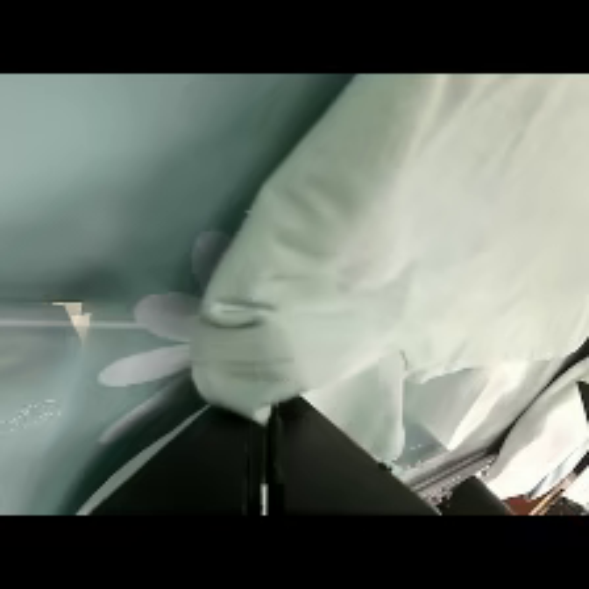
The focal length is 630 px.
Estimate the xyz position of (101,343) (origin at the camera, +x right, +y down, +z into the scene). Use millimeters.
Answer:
(-43, 10, 157)

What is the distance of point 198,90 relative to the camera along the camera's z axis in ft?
0.423

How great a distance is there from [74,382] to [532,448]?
29.42 inches

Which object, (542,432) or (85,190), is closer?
(85,190)

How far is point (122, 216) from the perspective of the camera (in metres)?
0.136

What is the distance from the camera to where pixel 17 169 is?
114 millimetres

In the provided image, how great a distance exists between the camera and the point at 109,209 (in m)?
0.132

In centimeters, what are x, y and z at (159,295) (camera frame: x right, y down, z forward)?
(-2.9, -0.2, 16.0)

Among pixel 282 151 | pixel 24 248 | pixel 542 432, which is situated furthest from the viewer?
pixel 542 432

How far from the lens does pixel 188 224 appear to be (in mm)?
150

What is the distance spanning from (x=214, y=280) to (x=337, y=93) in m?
0.057

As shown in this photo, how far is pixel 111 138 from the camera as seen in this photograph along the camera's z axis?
0.122 meters

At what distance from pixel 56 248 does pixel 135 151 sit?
1.01 inches

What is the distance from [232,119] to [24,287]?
57mm

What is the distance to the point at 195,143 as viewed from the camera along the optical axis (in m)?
0.136

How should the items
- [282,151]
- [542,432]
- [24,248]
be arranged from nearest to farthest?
[24,248], [282,151], [542,432]

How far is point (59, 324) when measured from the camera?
143mm

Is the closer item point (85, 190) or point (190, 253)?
point (85, 190)

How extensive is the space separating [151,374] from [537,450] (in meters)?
0.743

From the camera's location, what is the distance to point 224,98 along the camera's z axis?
0.135 m

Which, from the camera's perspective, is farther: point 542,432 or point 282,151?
point 542,432

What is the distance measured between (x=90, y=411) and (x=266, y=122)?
0.295ft

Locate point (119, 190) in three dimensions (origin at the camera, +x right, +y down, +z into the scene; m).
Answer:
(-0.032, -0.024, 0.131)
